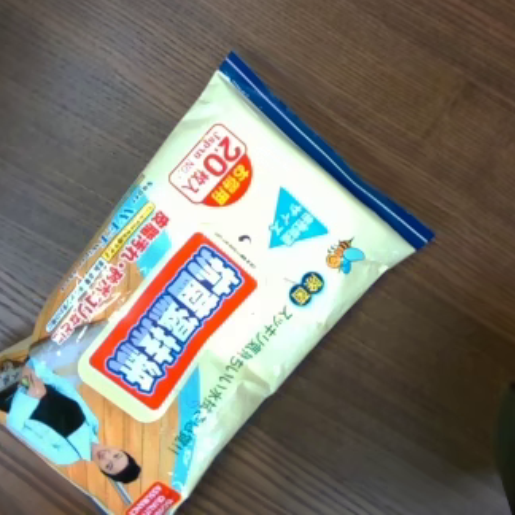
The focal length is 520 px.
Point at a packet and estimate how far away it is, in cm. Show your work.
Location: (247, 239)
Opposite edges: (45, 460), (328, 148)
Size in pixels = √((328 - 45)² + (460 - 148)²) = 421 px
Physical size ≈ 20.8 cm
Depth = focal length × physical size / size in pixels = 520 × 20.8 / 421 = 25.7 cm
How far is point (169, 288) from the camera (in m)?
0.252
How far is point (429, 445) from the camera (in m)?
0.295
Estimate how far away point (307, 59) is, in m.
0.271
